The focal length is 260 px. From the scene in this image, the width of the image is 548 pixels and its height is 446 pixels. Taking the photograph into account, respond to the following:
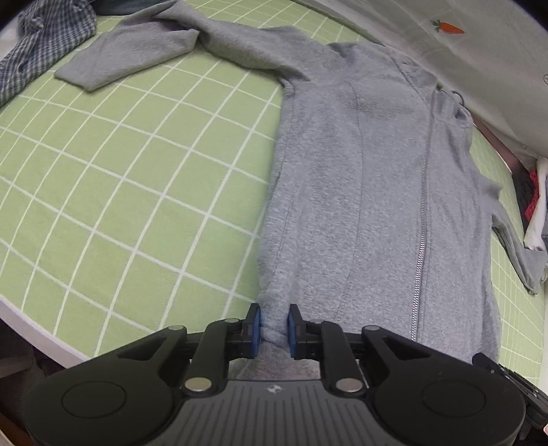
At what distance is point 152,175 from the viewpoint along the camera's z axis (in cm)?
17.6

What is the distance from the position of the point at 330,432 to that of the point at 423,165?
0.334 m

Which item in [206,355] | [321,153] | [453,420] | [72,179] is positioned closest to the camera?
[453,420]

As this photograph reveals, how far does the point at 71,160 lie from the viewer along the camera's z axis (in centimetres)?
15.5

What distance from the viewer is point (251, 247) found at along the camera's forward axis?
18.8 cm

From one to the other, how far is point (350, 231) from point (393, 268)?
0.059m

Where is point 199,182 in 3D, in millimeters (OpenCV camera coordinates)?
(-58, -51, 187)

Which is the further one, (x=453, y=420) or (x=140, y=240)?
(x=140, y=240)

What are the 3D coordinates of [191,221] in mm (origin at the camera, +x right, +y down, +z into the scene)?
(-60, -20, 178)

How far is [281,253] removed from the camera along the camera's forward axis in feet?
0.558

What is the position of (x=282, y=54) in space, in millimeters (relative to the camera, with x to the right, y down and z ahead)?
(10, -233, 242)

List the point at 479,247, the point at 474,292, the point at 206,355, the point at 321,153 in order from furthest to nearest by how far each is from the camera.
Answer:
the point at 479,247 → the point at 474,292 → the point at 321,153 → the point at 206,355

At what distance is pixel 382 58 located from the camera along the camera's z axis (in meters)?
0.269

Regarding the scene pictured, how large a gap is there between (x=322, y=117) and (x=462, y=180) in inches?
10.06

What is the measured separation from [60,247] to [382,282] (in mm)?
264

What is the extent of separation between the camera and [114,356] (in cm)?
6.5

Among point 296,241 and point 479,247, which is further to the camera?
point 479,247

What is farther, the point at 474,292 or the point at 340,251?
the point at 474,292

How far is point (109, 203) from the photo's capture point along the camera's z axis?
161 mm

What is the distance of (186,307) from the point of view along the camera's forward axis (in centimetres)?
16.3

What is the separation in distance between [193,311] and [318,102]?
0.235 m

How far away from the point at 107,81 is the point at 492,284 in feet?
1.924

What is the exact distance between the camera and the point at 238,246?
0.608 ft
